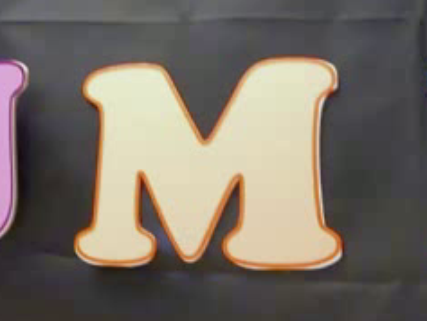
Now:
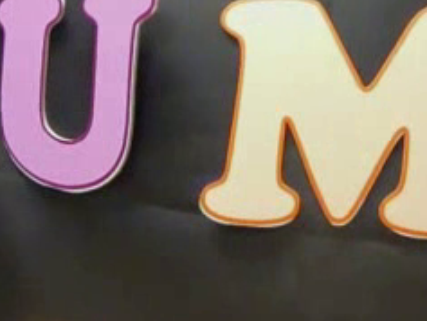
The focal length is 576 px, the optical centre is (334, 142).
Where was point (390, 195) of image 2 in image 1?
[231, 233]
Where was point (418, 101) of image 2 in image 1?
[251, 150]
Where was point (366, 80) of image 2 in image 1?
[205, 134]
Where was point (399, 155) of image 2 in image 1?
[236, 198]
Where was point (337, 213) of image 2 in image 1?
[187, 251]
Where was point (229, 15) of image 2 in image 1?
[90, 85]
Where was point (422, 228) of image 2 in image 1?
[261, 260]
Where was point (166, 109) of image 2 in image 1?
[46, 168]
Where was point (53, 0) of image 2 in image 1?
out of view
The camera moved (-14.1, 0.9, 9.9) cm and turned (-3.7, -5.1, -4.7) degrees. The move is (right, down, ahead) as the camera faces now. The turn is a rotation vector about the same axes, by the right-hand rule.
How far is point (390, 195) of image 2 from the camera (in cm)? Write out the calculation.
Match in image 1: (231, 233)
Lens distortion: too large to triangulate
Estimated depth ≈ 66.7 cm
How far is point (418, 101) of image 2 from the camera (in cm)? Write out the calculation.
Match in image 1: (251, 150)
Lens distortion: too large to triangulate
Estimated depth ≈ 67.4 cm
